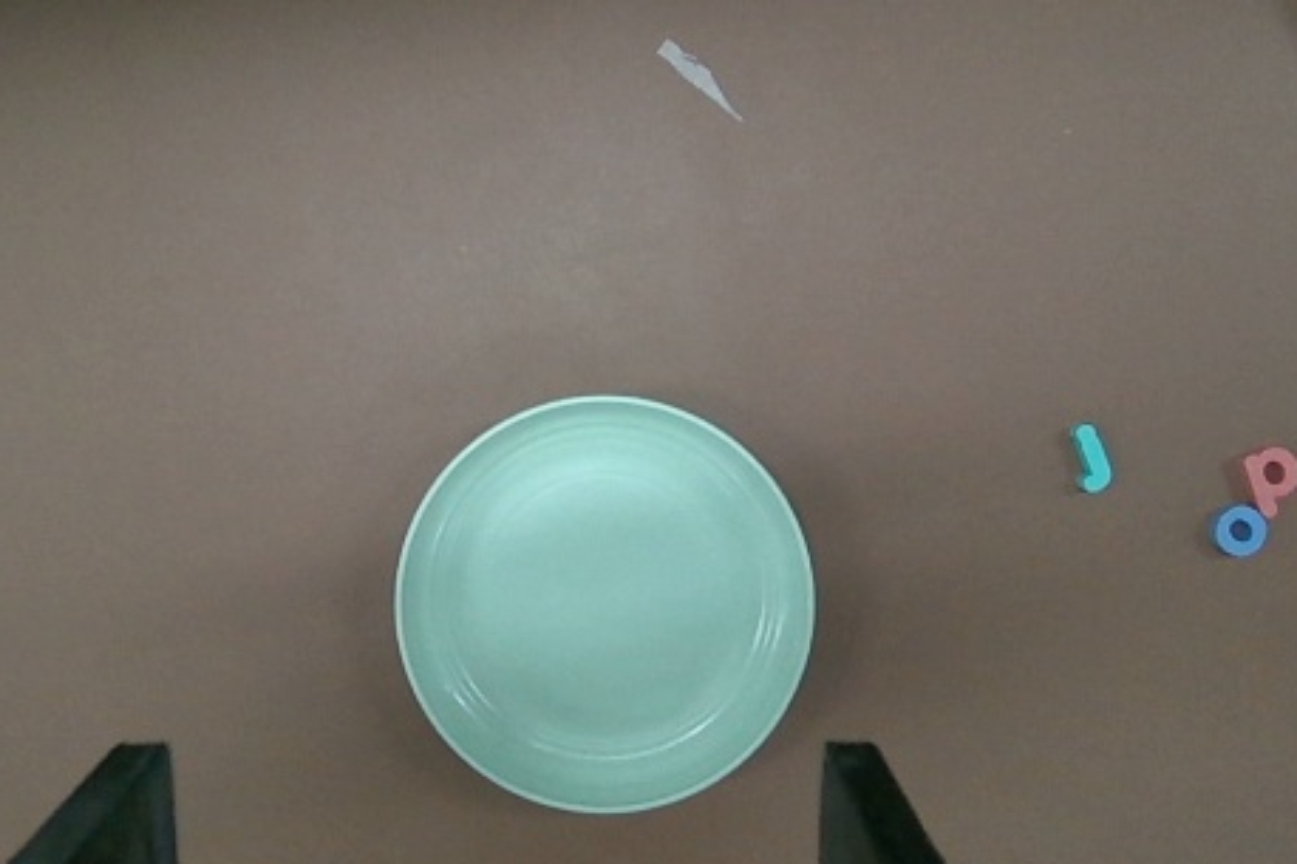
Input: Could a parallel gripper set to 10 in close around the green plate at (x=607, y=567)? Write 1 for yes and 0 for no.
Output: 1
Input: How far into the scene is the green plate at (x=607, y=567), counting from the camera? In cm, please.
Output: about 54.0 cm
